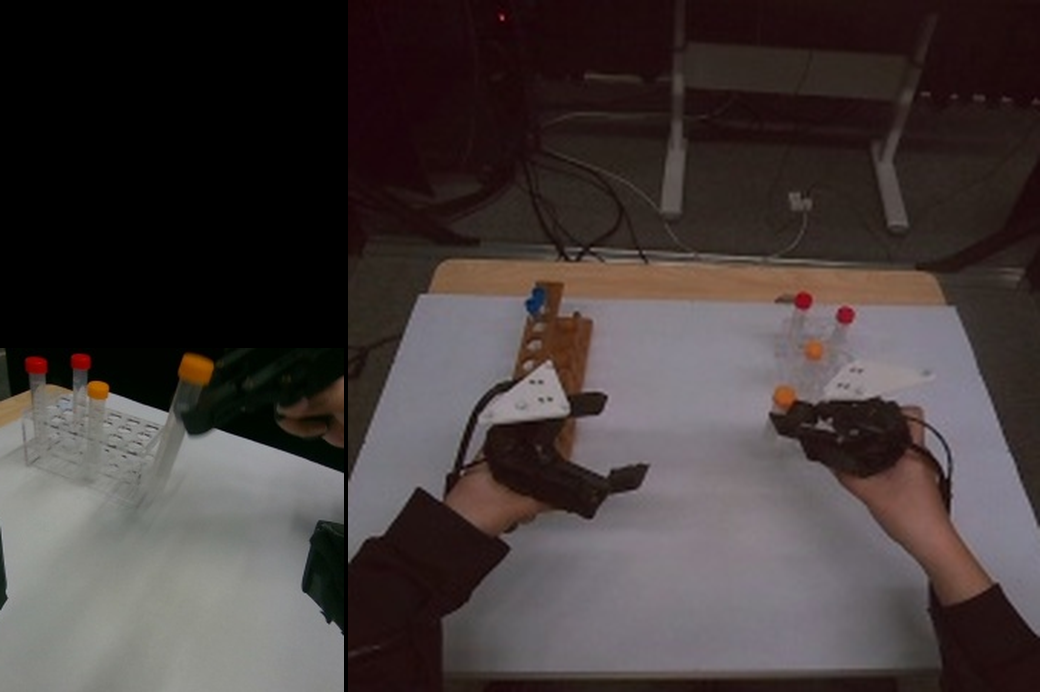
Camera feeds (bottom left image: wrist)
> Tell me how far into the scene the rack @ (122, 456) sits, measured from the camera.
32.9 centimeters or so.
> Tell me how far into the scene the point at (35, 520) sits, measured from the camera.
31.1 centimeters or so.
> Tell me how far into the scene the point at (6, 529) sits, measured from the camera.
29.4 centimeters or so.
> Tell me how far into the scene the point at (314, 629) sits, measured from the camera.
29.4 centimeters or so.
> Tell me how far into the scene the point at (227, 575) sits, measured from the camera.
31.8 centimeters or so.
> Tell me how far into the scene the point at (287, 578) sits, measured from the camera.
33.4 centimeters or so.
